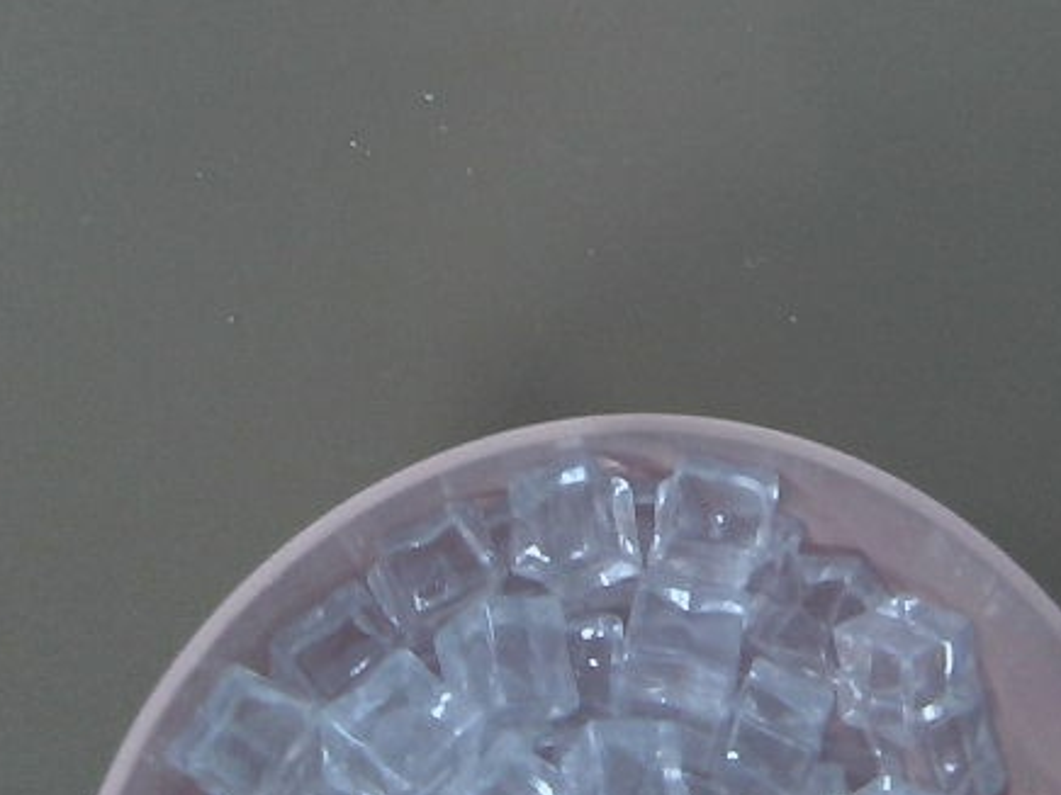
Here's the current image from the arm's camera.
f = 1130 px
<question>Could you tell me whether the ice at (502, 650) would fit into a gap 0.012 m wide?</question>
<answer>No</answer>
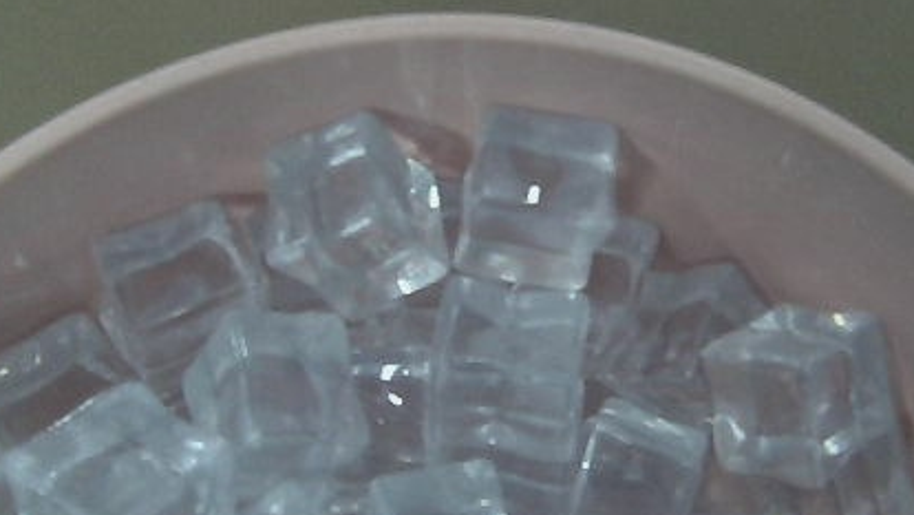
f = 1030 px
<question>Could you tell me whether the ice cube at (354, 230) would fit into a gap 0.048 m wide?</question>
<answer>Yes</answer>
